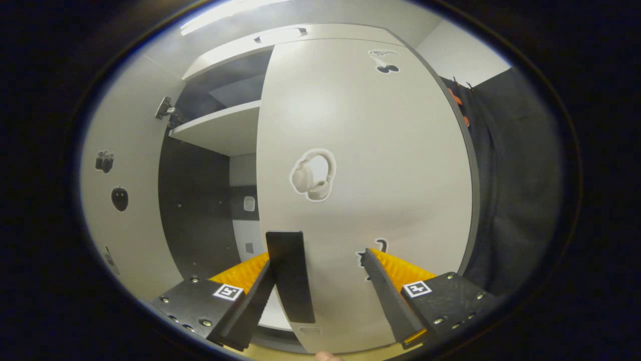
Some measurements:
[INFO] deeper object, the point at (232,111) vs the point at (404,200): the point at (232,111)
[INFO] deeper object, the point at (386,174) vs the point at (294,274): the point at (386,174)
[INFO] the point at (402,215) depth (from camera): 0.134 meters
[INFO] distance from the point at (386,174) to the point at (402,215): 0.046 meters
